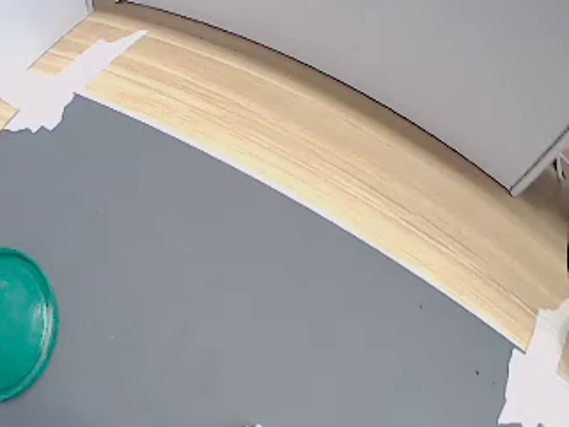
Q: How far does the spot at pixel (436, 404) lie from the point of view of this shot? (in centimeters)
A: It's roughly 23.1 centimeters from the lens.
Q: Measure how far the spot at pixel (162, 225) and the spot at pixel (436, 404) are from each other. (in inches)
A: About 6.8 inches.
